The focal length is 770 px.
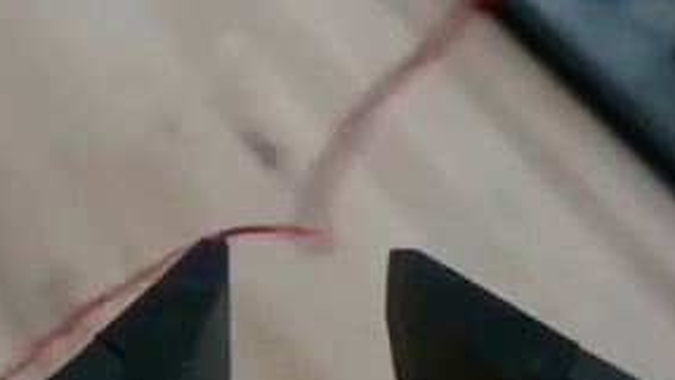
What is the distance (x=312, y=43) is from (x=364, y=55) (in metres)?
0.031

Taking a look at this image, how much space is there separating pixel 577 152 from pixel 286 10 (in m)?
0.180

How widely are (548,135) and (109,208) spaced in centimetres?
26.1

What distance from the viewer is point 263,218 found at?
0.316 m

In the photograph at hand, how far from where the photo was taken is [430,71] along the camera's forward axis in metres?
0.434

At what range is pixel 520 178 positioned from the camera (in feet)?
1.338

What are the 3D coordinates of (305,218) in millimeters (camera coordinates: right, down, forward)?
(-14, 12, 327)

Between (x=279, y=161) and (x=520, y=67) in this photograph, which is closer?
(x=279, y=161)

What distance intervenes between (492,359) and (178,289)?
0.116 feet

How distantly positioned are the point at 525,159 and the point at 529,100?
54mm

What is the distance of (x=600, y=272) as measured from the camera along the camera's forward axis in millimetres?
389

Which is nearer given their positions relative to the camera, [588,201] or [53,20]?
[53,20]

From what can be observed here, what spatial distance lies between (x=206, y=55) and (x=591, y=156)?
0.226 metres

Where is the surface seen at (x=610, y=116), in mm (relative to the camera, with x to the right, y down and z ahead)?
(158, -44, 469)

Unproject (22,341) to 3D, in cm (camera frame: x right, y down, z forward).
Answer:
(-10.3, 4.9, 24.1)

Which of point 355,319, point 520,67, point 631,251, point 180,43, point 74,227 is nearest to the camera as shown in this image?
point 74,227

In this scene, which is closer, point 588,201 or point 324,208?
point 324,208

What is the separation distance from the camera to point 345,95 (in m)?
0.390

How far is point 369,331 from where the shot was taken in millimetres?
305

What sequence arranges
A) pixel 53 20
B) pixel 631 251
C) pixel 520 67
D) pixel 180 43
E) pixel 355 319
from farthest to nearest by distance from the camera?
1. pixel 520 67
2. pixel 631 251
3. pixel 180 43
4. pixel 53 20
5. pixel 355 319

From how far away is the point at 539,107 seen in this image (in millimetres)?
460

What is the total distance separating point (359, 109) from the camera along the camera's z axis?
1.273 feet

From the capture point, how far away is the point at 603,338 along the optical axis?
1.182 feet
